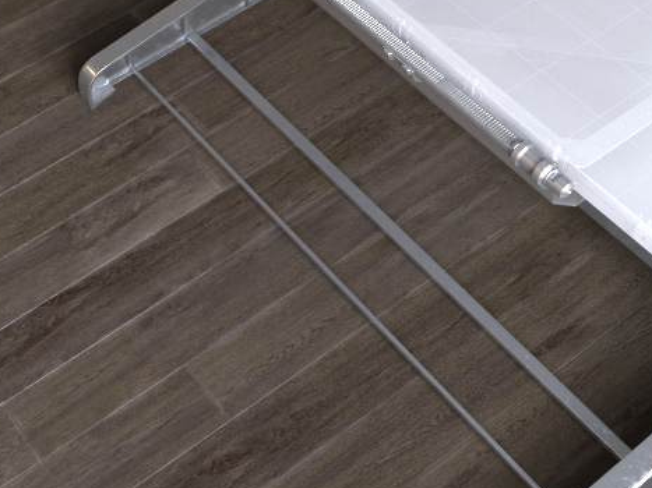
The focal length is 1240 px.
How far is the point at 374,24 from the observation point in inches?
41.6

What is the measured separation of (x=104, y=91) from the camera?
206 centimetres

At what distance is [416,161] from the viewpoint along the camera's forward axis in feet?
6.46

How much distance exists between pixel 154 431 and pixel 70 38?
79 cm

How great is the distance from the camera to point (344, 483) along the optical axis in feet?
5.46

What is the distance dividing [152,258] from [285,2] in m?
0.58

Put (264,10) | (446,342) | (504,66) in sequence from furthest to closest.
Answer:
(264,10) → (446,342) → (504,66)

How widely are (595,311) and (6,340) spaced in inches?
33.4

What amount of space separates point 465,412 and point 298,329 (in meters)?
0.27

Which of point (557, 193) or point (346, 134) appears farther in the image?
point (346, 134)

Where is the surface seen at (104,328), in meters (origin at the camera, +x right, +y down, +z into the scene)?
(-0.32, 0.12, 1.80)

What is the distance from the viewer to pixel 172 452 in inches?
66.6

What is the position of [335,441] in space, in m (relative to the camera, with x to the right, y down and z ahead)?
(0.01, 0.26, 1.70)

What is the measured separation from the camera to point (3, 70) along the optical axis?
6.90 feet

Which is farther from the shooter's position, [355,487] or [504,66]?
[355,487]

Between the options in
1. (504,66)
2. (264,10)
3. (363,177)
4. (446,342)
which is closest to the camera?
(504,66)

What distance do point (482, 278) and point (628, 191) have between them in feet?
2.95

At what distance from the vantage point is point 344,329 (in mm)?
1796

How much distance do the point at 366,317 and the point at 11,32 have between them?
859mm

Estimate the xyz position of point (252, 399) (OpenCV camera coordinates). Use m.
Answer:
(-0.10, 0.21, 1.73)

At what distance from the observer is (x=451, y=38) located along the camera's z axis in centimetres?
104

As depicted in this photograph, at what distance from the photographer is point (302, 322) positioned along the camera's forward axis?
1.80 m

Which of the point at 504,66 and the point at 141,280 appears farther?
the point at 141,280
